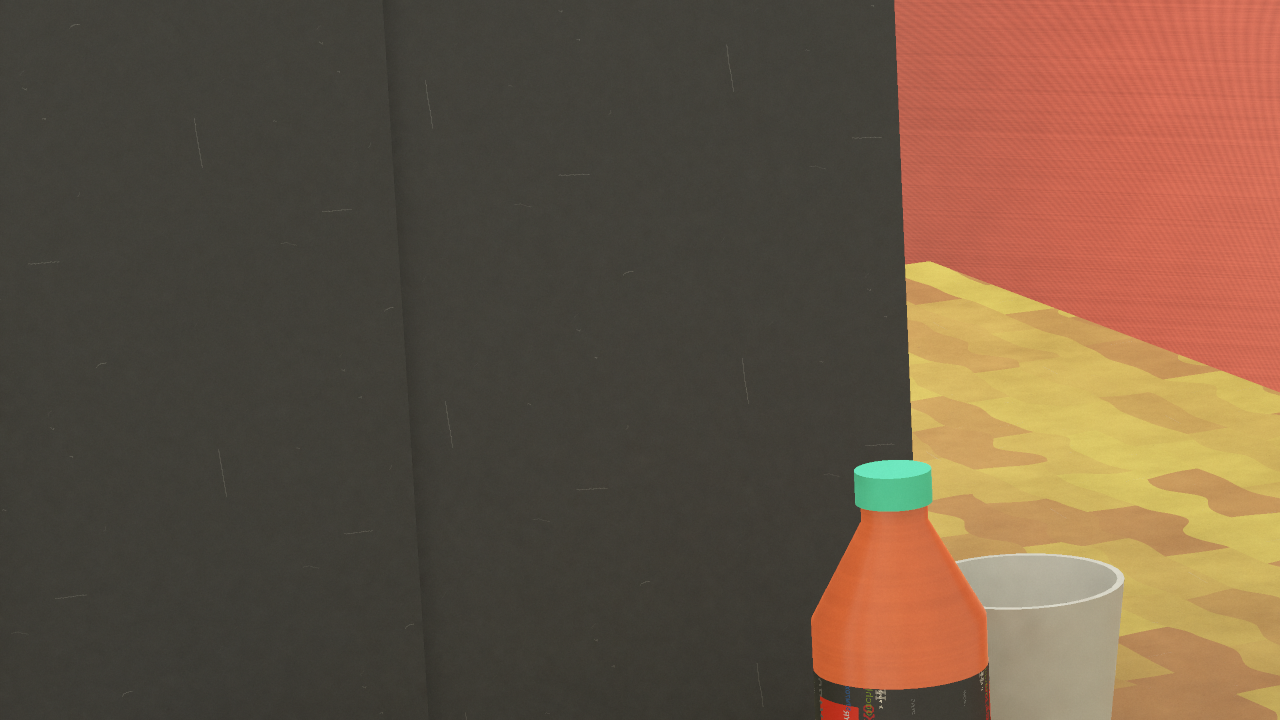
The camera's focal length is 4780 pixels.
Can you tell me which is farther away, the bottle at (899, 613) or the spot at (902, 43)?
Between the bottle at (899, 613) and the spot at (902, 43), the more distant from the lens is the spot at (902, 43).
At what distance from the camera does the spot at (669, 357) appear? [m] No need to be exact.
Along the camera's viewing axis, the spot at (669, 357) is 2.0 meters out.
What's the z-distance of the spot at (1001, 599) from the camera? [m] No need to be exact.
The distance from the camera to the spot at (1001, 599) comes out to 2.0 meters.
What is the distance between the camera and the spot at (262, 647)? [m] No need to be exact.
The spot at (262, 647) has a depth from the camera of 1.9 meters.
What depth does the camera see the spot at (658, 556) at? [m] No need to be exact.
The spot at (658, 556) appears at a camera distance of 2.0 meters.
Estimate the distance between the camera and the spot at (648, 471). [m] No need to be exact.
The camera sees the spot at (648, 471) at a depth of 2.0 meters.
Compute the depth of the spot at (139, 340) in camera coordinates. [m] No need to be exact.
The distance from the camera to the spot at (139, 340) is 1.8 meters.
